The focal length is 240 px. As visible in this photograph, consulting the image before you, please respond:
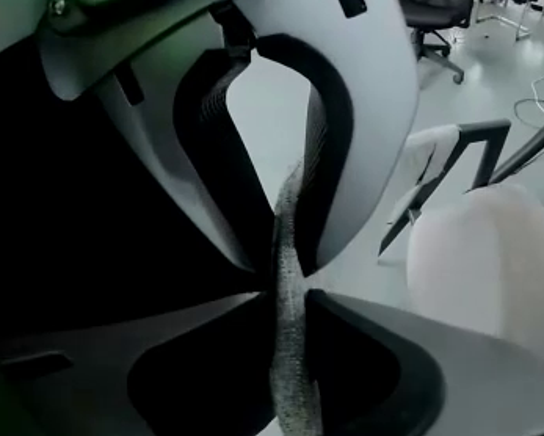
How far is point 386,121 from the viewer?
7.0cm

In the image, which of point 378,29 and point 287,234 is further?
point 287,234

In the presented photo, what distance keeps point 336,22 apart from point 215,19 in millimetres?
37

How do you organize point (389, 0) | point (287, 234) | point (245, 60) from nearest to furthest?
point (389, 0), point (245, 60), point (287, 234)

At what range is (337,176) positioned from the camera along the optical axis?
85 millimetres

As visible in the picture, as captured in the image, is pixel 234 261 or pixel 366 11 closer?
pixel 366 11

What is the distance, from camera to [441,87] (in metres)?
1.103

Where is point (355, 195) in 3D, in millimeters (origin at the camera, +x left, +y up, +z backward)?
(-32, 8, -89)

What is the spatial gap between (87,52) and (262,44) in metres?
0.063

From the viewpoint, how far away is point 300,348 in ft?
0.250

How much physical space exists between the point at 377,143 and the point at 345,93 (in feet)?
0.070

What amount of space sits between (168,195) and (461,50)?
2246 millimetres

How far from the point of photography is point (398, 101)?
0.065m

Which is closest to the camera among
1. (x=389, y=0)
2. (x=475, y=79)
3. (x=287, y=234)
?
(x=389, y=0)

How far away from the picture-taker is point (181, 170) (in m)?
0.090

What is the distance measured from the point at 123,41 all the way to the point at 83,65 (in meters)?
0.020

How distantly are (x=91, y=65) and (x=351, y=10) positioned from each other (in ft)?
0.295

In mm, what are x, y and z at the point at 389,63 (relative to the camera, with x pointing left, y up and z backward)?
(-36, 47, -58)

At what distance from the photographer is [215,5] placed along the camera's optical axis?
0.174 ft

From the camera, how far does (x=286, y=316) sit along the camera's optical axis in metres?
0.083

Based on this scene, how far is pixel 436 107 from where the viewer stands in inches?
41.40

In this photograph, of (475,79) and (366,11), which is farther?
(475,79)

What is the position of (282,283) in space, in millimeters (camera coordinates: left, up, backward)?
(-4, -25, -92)
